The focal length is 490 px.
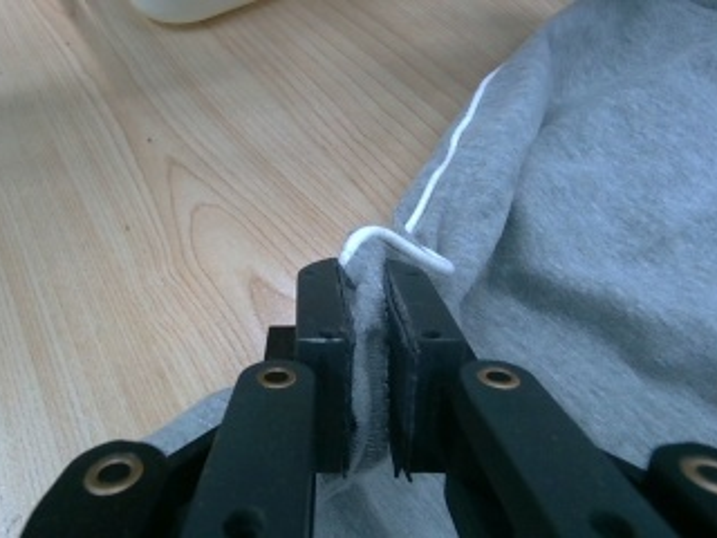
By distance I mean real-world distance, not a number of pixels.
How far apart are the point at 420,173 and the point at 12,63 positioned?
8.78 inches

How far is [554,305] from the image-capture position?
0.516 ft

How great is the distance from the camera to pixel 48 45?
9.70 inches

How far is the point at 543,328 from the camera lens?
156 millimetres

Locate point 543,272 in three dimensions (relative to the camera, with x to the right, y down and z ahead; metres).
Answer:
(0.058, 0.001, 0.161)

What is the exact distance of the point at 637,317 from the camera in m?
0.14

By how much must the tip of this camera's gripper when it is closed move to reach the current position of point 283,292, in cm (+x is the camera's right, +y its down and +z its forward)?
(-2.5, 0.2, 5.6)

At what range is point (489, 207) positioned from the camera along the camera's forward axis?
165 millimetres

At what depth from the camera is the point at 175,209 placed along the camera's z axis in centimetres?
18.8

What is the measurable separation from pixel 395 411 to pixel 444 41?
21.4cm

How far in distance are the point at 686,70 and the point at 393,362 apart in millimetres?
188

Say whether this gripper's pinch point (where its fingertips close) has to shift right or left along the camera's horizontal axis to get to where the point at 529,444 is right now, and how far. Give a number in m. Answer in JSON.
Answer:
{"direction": "right", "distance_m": 0.021}

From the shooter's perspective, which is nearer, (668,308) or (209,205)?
(668,308)

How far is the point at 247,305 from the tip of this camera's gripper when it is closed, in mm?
65

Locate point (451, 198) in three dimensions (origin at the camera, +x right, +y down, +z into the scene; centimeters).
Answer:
(3.1, -2.4, 17.0)

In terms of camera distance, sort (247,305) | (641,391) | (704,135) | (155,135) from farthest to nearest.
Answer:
(155,135) > (704,135) > (247,305) > (641,391)

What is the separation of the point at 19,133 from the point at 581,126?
0.793ft

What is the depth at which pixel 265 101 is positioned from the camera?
0.728ft

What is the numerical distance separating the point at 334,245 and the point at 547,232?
73mm

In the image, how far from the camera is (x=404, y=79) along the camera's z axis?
0.23 meters

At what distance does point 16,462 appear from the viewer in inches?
5.34

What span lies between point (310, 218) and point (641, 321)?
112 millimetres

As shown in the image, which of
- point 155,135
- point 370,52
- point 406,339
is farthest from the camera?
point 370,52

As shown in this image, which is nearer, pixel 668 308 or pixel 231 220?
pixel 668 308

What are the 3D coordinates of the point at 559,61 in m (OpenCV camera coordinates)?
(0.086, -0.090, 0.218)

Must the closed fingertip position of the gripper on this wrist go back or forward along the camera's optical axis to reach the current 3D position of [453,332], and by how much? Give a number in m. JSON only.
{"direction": "back", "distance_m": 0.032}

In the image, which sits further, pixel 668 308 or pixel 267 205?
pixel 267 205
